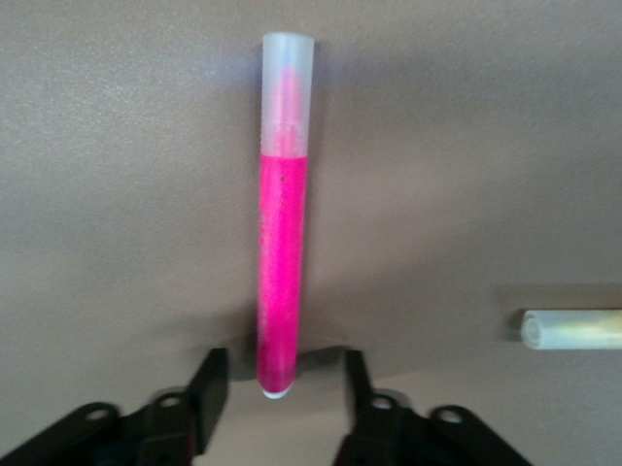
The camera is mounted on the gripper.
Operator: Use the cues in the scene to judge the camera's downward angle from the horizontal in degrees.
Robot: Roughly 71°.
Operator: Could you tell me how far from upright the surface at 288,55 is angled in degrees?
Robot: Roughly 86°.
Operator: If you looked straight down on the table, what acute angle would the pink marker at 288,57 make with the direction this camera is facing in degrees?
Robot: Roughly 2°.
